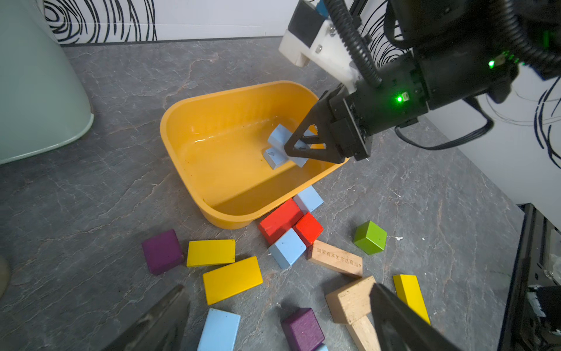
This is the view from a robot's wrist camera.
If this photo were mirrored horizontally, which would appear on the right, the blue block near column 219, row 335 or the cube near column 371, row 237? The blue block
If the photo were mistakenly rotated 180 degrees and then flipped top-to-bottom, which side of centre would the cube near column 371, row 237 be on, right or left? Left
Suppose a cable pulls the cube near column 371, row 237 and the blue block near column 219, row 335 toward the lens at the same speed. Does the blue block near column 219, row 335 arrive first? Yes
